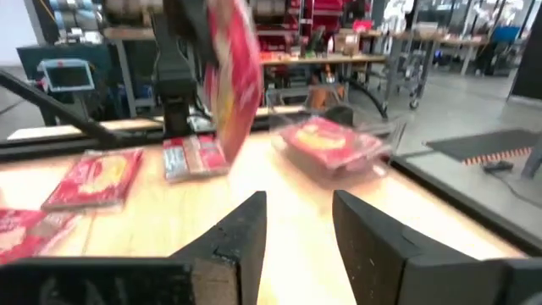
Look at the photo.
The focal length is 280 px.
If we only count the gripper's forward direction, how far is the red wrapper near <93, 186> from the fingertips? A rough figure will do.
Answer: 26 centimeters
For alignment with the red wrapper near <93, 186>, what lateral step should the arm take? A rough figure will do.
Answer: 28 centimeters to the left
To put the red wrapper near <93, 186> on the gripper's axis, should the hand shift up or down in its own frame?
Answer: down
